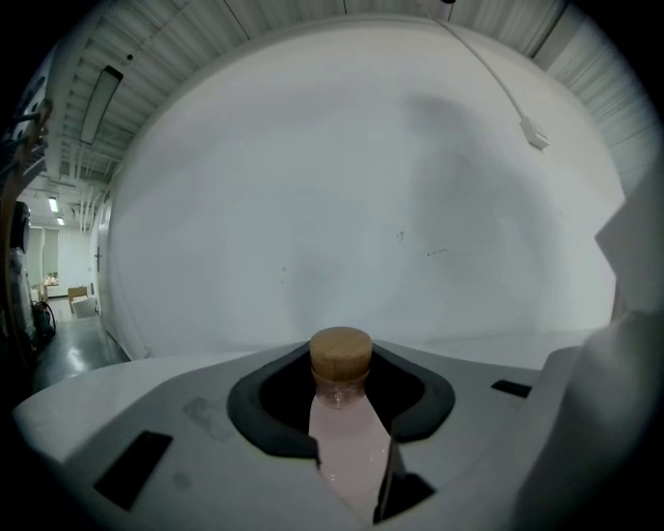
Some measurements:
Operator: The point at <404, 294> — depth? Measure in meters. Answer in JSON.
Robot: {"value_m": 0.282}
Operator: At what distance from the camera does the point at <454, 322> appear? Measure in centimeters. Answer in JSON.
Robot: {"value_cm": 26.4}
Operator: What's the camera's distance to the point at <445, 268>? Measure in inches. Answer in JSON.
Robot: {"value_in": 10.5}
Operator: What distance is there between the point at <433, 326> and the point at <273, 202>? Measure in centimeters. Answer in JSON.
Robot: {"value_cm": 42.7}
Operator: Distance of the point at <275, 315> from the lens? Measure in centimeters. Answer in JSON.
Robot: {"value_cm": 32.7}
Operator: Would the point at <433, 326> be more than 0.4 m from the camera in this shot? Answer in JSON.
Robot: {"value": false}
